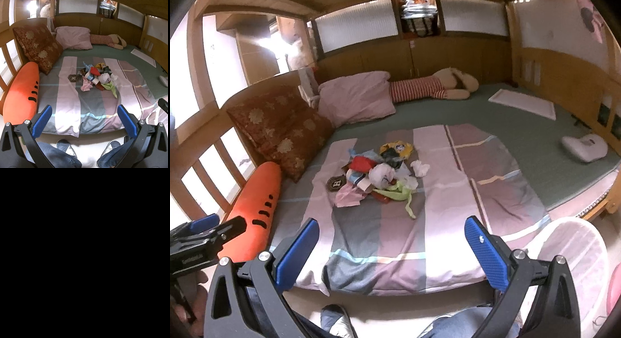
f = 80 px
How far off is the brown flowered cushion at (x=38, y=47) from the striped blanket at (x=68, y=98)?
Answer: 44cm
When you look at this picture and think about how far things are from the camera, which would you say is nearer, the striped plush doll at (x=108, y=40) or the orange carrot plush at (x=23, y=93)?
Answer: the orange carrot plush
In this image, which is closer: the pink pillow at (x=73, y=37) or the brown flowered cushion at (x=38, y=47)?
Answer: the brown flowered cushion
How much greater is the camera distance to pixel (x=70, y=24) than to pixel (x=129, y=93)?
Answer: 64cm
Answer this for the image: the striped blanket at (x=68, y=98) closer to the camera than the white mat at (x=144, y=57)? (yes/no)
Answer: yes
The pink pillow at (x=73, y=37) is how far from the white mat at (x=144, y=57)?
Answer: 121cm
